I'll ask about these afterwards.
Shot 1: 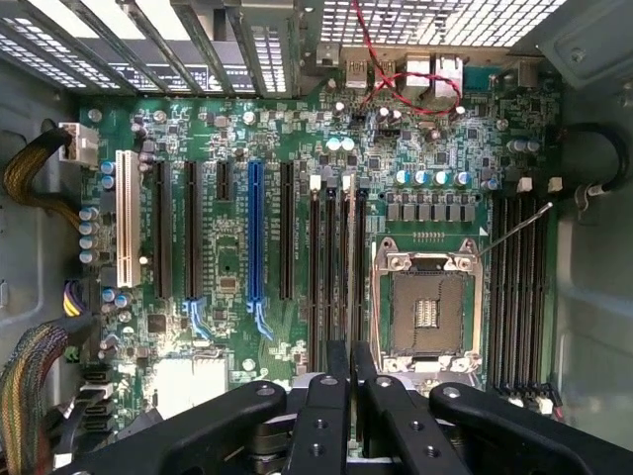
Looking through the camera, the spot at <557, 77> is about 263 mm away.
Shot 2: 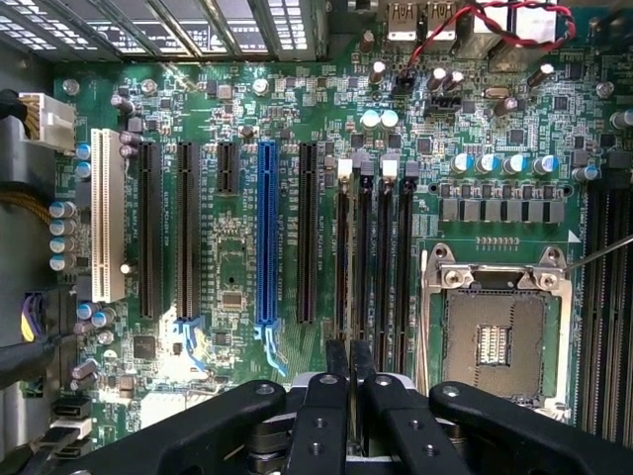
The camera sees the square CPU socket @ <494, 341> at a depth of 197 mm.
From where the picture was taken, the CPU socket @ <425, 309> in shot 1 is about 265 mm away.
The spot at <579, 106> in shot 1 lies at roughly 248 mm from the camera.
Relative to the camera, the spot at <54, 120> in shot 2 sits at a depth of 183 mm.
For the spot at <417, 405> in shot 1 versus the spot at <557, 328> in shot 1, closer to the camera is the spot at <417, 405> in shot 1.
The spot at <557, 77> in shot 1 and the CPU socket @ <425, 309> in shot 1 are 183 mm apart.
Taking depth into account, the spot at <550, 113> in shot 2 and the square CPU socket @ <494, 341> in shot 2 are 117 mm apart.
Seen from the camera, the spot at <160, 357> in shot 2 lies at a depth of 206 mm.
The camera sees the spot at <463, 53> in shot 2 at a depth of 186 mm.
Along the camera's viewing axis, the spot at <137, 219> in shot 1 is 250 mm out.
